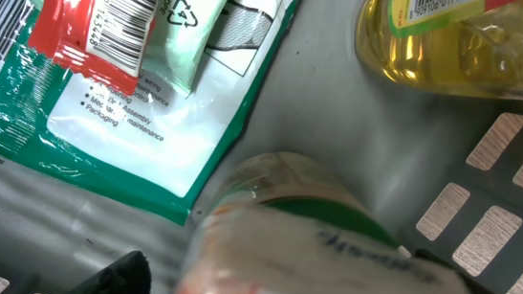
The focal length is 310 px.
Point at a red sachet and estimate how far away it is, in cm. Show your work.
Position in the image: (90, 33)
Edge pixels: (39, 15), (145, 40)
Apparent span = √((145 − 39)² + (40 − 15)²) = 109 px
True span ≈ 3.1 cm
Depth = focal length × true span / apparent span = 310 × 3.1 / 109 = 8.8 cm
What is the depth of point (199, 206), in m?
0.15
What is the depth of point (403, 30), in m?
0.10
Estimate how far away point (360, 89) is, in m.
0.14
